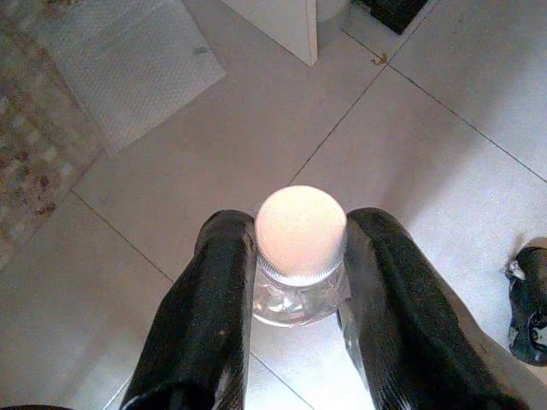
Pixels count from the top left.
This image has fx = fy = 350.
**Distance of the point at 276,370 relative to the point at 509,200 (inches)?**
Best guess: 20 inches.

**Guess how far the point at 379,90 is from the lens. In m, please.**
0.64 metres or so.

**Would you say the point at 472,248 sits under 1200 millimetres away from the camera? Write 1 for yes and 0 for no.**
1

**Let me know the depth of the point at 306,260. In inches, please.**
Looks like 4 inches.

